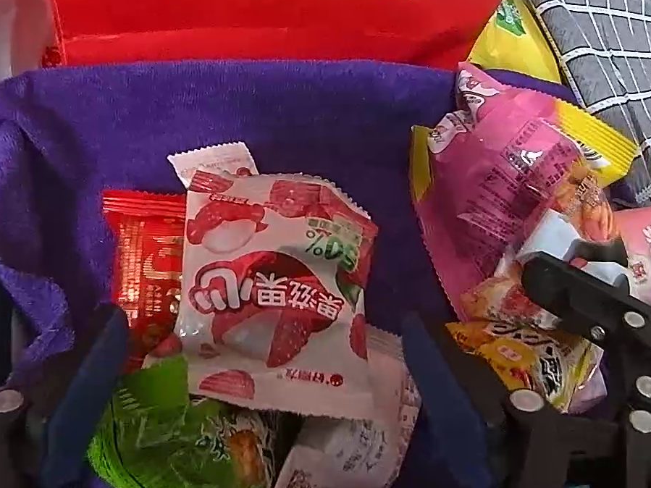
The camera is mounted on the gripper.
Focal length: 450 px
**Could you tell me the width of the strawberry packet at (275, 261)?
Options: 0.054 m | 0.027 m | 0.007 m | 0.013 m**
0.054 m

